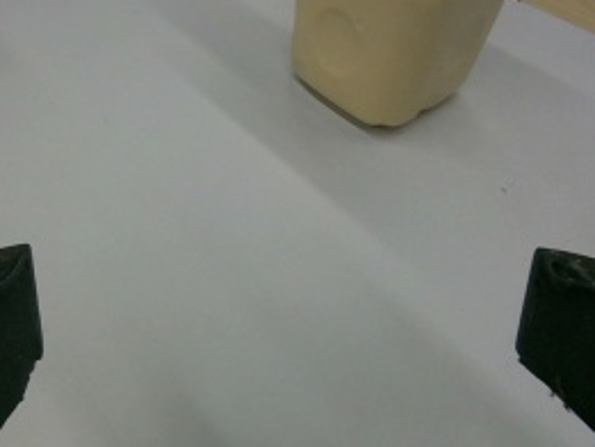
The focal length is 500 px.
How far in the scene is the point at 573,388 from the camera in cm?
8.3

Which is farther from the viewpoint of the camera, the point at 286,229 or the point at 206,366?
the point at 286,229

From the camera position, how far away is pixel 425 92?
25.8 cm

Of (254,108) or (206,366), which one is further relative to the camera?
(254,108)

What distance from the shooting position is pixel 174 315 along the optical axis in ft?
0.636

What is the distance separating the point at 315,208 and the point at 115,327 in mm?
105

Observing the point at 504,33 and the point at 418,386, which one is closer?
the point at 418,386

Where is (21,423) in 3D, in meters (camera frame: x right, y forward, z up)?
(-0.096, 0.161, -0.070)

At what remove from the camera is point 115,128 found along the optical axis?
0.837 feet

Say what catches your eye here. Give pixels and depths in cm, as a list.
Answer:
- cup (395, 33): 22.2 cm

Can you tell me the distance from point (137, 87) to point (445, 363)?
0.703ft

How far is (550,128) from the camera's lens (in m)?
0.289

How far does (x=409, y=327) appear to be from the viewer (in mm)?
204

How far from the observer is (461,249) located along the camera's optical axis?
0.231 meters

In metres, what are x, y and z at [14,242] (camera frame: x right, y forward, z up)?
(-0.125, 0.205, -0.008)

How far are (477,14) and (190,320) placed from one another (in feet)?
0.623

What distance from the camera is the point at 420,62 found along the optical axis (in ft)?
0.775

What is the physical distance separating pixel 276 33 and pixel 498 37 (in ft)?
0.474
